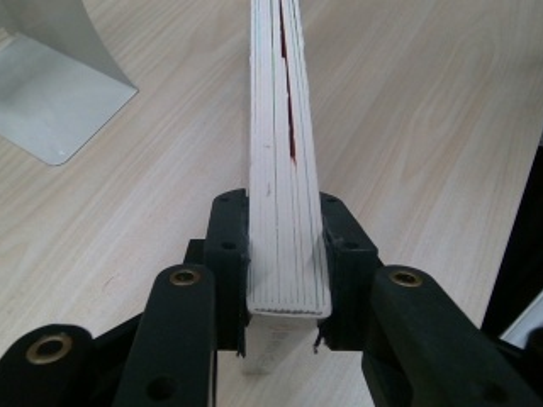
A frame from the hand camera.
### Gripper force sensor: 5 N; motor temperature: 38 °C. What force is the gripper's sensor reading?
5 N

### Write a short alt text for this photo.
A black gripper holds a thick white book-like object with layered pages above a pale wood-grain table.

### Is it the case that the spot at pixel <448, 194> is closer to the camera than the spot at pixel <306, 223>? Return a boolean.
False

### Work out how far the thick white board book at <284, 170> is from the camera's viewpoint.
109 mm

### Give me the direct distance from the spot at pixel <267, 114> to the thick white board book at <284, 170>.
30 mm

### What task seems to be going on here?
Gripping a thick book

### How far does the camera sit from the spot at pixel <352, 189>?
237 mm

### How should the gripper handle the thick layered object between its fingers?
Keep a firm, even squeeze on both sides so the layers stay together and it doesn't slip.

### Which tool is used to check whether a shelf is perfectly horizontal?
A spirit level

